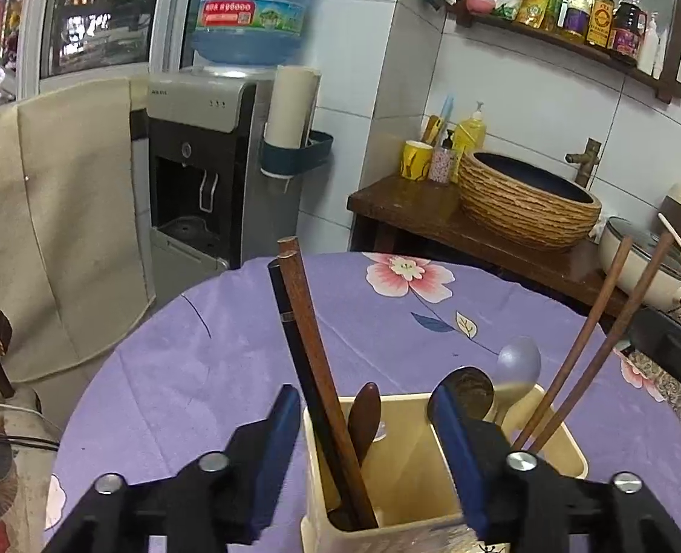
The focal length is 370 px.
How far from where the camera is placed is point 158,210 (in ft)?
2.926

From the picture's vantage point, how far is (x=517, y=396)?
0.194 m

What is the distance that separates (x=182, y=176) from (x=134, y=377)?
653 millimetres

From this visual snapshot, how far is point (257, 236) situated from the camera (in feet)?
2.924

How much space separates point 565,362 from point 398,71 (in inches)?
34.09

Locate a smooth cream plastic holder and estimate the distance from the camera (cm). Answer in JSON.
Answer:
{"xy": [371, 546], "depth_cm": 13.1}

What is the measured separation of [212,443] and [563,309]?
57.7 cm

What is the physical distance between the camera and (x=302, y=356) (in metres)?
0.130

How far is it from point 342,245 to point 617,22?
105.2 cm

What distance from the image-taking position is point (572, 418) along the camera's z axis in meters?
0.355

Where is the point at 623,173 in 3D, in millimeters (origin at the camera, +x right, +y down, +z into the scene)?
(867, -339, 873)

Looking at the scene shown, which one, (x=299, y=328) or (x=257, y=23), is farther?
(x=257, y=23)

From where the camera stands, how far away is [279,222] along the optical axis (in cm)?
95.9

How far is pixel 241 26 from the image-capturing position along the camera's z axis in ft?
2.048

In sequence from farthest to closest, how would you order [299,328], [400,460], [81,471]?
[81,471]
[400,460]
[299,328]

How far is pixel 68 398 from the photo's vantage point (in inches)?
31.78

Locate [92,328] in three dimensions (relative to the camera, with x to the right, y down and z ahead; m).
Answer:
(-0.691, 0.132, 0.854)

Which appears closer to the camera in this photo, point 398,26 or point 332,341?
point 332,341
